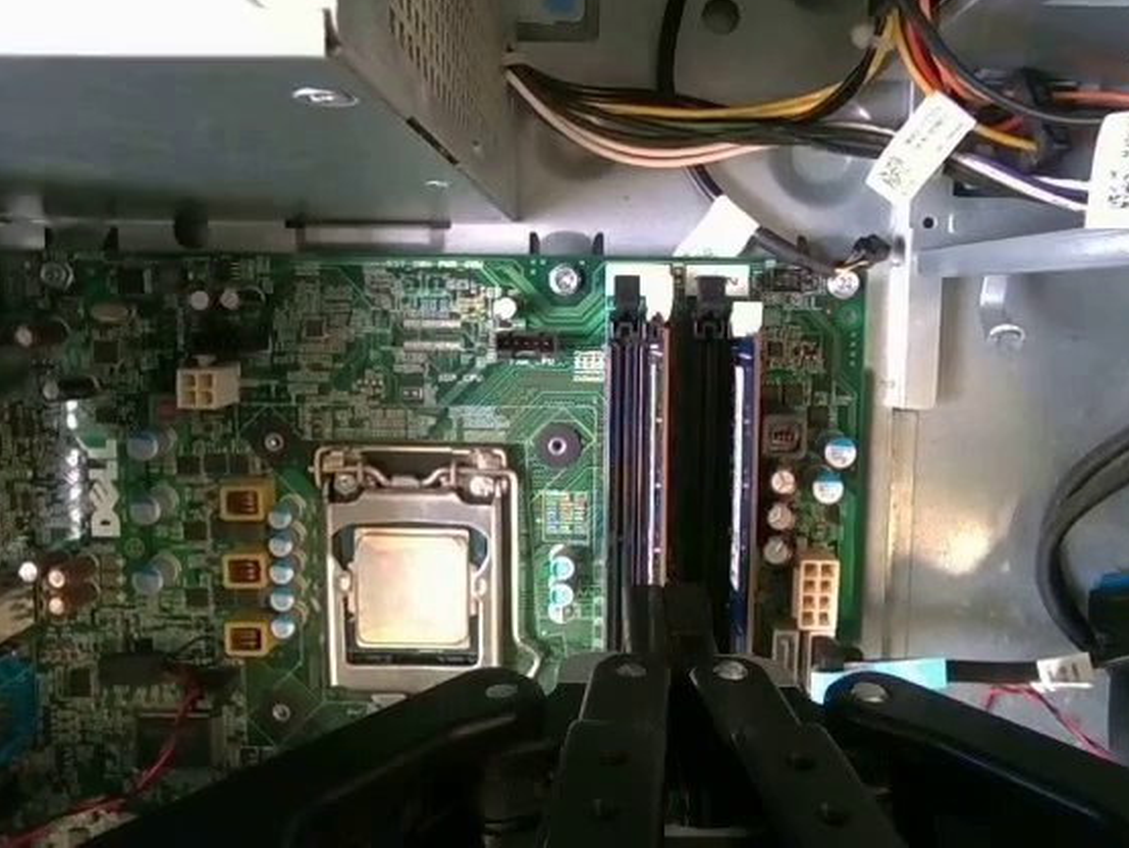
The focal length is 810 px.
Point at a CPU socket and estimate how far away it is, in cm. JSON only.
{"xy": [420, 516], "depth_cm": 20.9}
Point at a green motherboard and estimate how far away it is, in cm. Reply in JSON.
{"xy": [221, 398], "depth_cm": 20.4}
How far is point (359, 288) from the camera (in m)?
0.209
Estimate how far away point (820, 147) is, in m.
0.204
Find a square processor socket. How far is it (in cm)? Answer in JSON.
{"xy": [410, 573], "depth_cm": 21.1}
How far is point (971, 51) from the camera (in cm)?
18.2
